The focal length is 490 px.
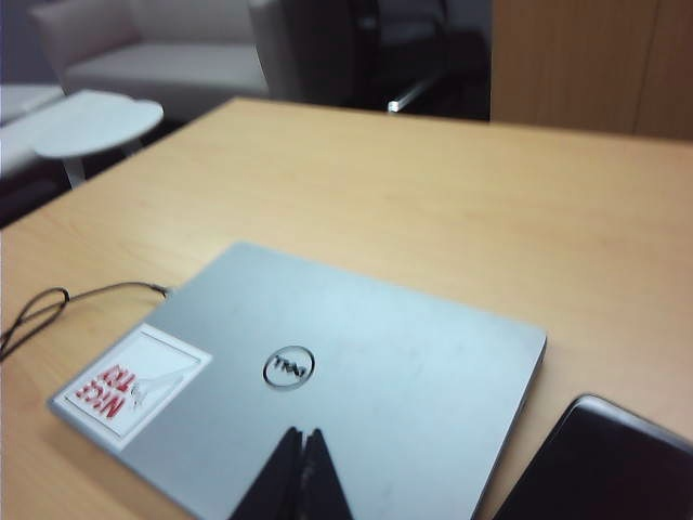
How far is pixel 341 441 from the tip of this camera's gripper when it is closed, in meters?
0.240

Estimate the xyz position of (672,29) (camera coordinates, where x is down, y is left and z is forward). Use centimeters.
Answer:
(-69.1, -96.7, 148.3)

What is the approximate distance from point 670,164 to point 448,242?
0.914ft

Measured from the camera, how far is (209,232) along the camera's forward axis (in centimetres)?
58.8

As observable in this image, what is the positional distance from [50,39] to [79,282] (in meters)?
3.064

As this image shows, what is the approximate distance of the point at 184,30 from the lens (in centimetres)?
297.9

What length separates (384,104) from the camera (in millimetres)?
2069

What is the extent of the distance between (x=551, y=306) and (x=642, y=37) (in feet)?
5.009

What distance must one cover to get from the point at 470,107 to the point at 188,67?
1.465 m

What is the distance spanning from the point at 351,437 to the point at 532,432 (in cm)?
12.0

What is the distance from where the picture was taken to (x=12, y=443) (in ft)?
1.258

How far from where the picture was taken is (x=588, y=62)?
1662mm

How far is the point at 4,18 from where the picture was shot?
311.1 cm

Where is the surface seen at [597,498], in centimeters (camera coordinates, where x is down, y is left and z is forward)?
(13.5, -13.8, 27.8)

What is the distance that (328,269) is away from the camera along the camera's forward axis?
46.4 centimetres

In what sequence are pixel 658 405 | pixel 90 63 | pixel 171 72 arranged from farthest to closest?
pixel 90 63, pixel 171 72, pixel 658 405

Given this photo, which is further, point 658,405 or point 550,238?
point 550,238

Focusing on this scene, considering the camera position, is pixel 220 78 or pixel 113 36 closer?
pixel 220 78

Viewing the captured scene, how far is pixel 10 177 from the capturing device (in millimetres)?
2009

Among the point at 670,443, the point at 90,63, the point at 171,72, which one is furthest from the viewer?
the point at 90,63

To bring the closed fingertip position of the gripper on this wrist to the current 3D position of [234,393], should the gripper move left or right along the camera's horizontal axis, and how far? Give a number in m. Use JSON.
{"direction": "left", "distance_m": 0.079}

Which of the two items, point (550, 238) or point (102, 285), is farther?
point (102, 285)

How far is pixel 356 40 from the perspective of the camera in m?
1.897

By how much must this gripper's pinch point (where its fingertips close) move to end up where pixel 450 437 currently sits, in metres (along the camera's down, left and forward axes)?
(0.076, -0.071, 0.217)

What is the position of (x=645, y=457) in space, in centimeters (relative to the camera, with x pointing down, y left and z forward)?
(11.8, -17.3, 29.2)

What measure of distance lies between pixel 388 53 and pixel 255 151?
1664 millimetres

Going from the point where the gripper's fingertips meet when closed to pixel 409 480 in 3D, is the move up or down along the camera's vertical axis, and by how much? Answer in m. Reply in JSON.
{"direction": "down", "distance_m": 0.095}
